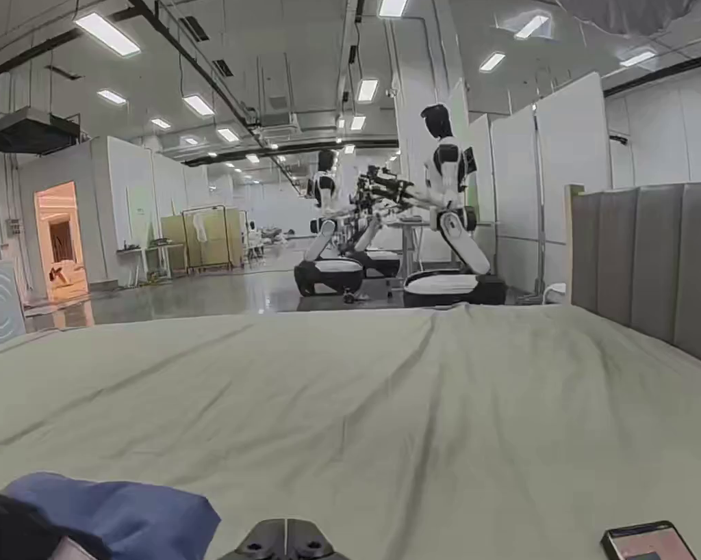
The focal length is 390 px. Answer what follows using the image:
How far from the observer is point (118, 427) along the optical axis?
0.429 metres

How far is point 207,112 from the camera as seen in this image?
7.296 metres

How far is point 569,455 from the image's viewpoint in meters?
0.354

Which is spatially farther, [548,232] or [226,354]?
[548,232]

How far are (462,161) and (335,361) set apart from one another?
2.162 meters

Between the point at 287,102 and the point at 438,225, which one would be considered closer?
the point at 438,225

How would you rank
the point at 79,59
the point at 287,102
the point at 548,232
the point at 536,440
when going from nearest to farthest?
1. the point at 536,440
2. the point at 548,232
3. the point at 79,59
4. the point at 287,102

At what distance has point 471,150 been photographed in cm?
250.6

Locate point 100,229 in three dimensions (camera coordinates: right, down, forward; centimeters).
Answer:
(-458.1, -115.5, 628.9)

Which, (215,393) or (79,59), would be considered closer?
(215,393)

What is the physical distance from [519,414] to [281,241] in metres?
7.739

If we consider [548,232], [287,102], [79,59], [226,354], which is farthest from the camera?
[287,102]

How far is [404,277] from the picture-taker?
493.6 centimetres

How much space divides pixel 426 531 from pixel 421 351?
0.465 metres

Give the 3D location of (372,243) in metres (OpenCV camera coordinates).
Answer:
(0.309, -0.502, 5.370)

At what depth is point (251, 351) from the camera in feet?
2.479

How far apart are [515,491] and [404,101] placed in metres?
6.326

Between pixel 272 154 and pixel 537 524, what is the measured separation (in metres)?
8.413

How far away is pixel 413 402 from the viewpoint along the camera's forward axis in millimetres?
504

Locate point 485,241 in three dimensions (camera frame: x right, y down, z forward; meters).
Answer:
(1.573, -0.492, 4.423)

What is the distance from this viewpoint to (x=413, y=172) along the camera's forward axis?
19.445 ft

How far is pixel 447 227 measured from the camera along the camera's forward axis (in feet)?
8.687

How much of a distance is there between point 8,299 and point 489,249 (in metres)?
4.701
